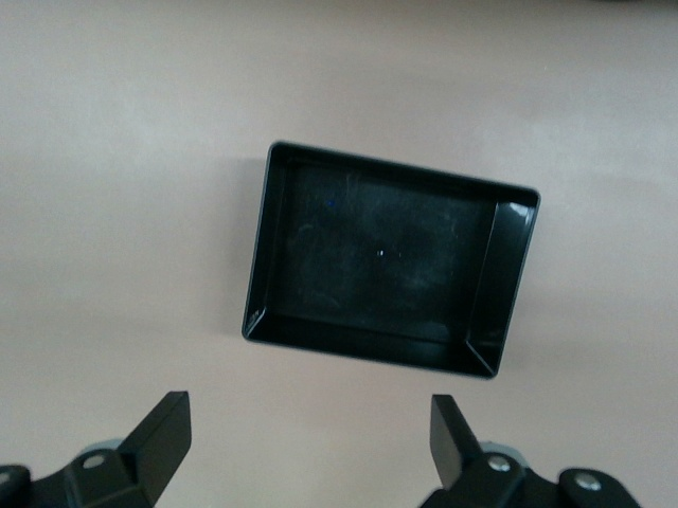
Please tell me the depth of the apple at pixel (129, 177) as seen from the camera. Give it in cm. I don't see an apple.
